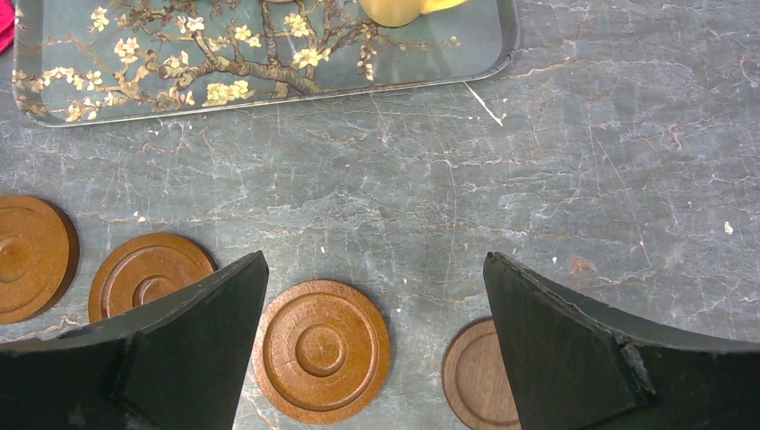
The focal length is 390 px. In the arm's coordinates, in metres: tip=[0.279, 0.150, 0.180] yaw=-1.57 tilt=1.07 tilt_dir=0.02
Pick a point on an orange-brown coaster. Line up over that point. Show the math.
Orange-brown coaster: at (38, 233)
Spot straight below the gripper: (385, 274)
Offset right in the picture ≈ -0.296 m
Offset up in the picture ≈ 0.034 m
Picture right, in the arm's axes = (cos(yaw), sin(yaw)) = (cos(-1.57), sin(-1.57)) = (0.001, -1.000)
Picture up, in the arm's axes = (-sin(yaw), cos(yaw)) = (1.000, 0.001)
Move = offset right × picture right + offset up × picture up = -0.296 × (0.001, -1.000) + 0.034 × (1.000, 0.001) = (0.034, 0.296) m
Target = tip + move = (0.279, 0.150) + (0.034, 0.296) = (0.313, 0.446) m
Distance to move = √(0.034² + 0.296²) = 0.298 m
Lined up before the move (within 0.02 m)? 0.298 ≥ 0.02, so no
